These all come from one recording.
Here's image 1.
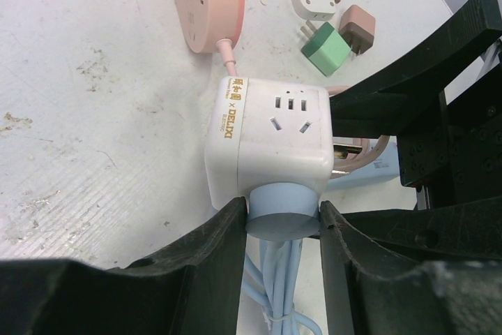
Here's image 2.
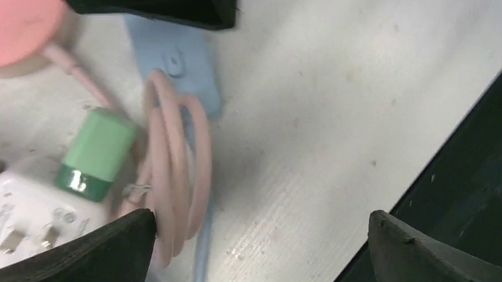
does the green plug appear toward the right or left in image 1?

Right.

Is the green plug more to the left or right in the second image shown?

Left.

